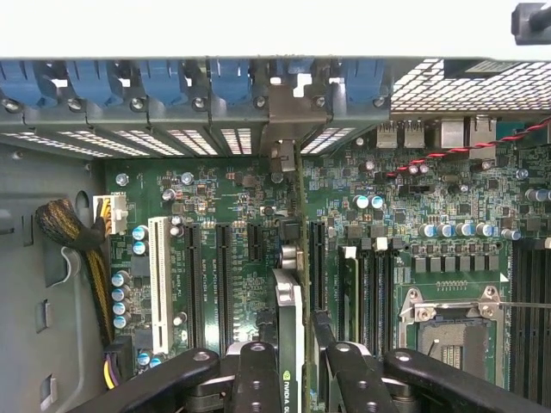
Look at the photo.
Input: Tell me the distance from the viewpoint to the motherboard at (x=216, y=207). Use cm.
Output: 22.2 cm
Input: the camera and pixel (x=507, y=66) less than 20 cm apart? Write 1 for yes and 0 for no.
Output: 1
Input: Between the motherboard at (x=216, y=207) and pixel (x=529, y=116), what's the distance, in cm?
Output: 20.2 cm
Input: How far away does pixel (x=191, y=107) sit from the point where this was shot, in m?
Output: 0.112 m
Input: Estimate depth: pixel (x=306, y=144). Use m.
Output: 0.178 m
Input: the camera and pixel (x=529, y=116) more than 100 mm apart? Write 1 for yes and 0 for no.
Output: 1
